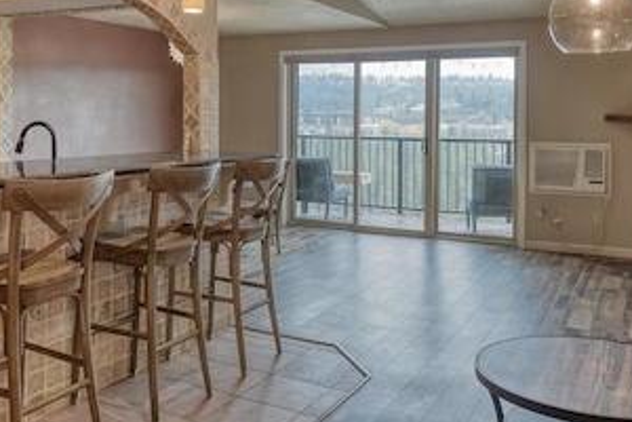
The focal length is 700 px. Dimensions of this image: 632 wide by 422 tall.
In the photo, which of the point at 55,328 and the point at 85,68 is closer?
the point at 55,328

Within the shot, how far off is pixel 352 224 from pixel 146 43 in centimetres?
309

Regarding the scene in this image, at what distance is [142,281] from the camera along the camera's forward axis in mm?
3599

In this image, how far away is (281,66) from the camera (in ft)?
26.4

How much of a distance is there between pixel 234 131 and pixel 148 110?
1150mm

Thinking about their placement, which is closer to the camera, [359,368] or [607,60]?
[359,368]

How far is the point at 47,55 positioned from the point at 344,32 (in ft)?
10.5

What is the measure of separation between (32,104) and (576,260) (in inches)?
203

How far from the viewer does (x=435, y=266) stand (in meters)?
6.32

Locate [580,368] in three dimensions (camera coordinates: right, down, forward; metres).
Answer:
(0.94, 0.55, 2.71)

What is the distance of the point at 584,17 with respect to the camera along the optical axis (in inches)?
96.5

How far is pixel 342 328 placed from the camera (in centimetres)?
449

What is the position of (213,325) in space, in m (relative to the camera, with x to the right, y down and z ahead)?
(-0.62, 0.67, 4.26)

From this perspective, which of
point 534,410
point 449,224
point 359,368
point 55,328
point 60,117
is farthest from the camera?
point 449,224

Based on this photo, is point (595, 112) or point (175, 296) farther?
point (595, 112)

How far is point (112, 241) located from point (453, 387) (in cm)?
180

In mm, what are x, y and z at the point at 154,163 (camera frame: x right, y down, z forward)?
(-826, -245, 3519)

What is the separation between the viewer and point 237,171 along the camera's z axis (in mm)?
3595

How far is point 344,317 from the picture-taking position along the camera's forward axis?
472cm

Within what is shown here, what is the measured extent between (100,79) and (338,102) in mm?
2667

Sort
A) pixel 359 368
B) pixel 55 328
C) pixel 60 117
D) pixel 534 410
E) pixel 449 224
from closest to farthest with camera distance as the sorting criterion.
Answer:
pixel 534 410 → pixel 55 328 → pixel 359 368 → pixel 60 117 → pixel 449 224

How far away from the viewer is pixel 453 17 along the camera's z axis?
702cm

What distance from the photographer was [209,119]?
14.1 feet
